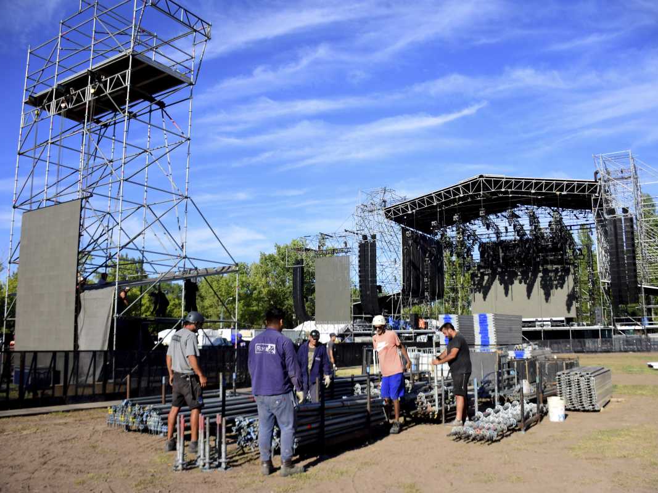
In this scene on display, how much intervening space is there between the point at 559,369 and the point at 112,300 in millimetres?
12441

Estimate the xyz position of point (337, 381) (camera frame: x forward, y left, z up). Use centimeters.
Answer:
(1247, -19, -294)

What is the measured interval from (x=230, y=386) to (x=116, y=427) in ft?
24.6

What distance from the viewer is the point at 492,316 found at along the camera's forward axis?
19.2m

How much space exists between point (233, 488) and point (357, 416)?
2.96 meters

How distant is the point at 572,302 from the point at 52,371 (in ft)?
122

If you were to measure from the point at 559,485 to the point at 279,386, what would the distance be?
316cm

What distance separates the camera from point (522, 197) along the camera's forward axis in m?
40.6

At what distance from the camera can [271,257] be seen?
66.3 m

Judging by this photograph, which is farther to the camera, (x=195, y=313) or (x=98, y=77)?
(x=98, y=77)

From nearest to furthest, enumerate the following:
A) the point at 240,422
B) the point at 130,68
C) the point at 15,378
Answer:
the point at 240,422 → the point at 15,378 → the point at 130,68

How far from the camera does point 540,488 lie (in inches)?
230

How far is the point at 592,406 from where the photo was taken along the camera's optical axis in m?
11.4

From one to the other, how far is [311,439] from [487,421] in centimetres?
280

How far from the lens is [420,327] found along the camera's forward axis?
3471 cm

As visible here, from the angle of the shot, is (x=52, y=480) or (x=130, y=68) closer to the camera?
(x=52, y=480)

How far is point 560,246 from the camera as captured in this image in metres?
41.7

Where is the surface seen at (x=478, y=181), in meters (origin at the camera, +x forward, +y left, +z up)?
(39.21, -10.25, 4.46)

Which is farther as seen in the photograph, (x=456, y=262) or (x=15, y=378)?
(x=456, y=262)

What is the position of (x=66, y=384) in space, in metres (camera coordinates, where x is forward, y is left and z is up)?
(13.59, 6.14, -3.25)

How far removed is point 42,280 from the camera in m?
17.5

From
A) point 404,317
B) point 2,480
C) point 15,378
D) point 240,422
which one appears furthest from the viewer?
point 404,317

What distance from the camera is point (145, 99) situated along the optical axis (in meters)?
21.8
